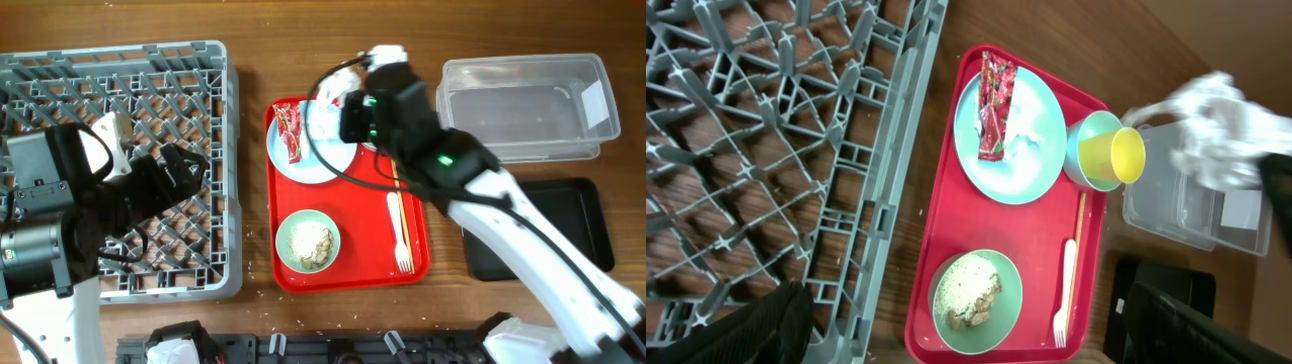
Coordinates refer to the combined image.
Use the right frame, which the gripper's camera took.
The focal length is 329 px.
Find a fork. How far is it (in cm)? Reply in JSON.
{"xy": [1064, 293], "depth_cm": 49.6}
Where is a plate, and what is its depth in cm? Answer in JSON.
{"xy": [1034, 166], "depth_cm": 47.5}
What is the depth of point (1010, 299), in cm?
43.6
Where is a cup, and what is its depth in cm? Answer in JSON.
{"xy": [1121, 155], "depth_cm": 43.9}
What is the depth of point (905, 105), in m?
0.31
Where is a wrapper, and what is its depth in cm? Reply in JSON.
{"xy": [995, 106], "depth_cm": 41.4}
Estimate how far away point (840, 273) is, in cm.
34.8
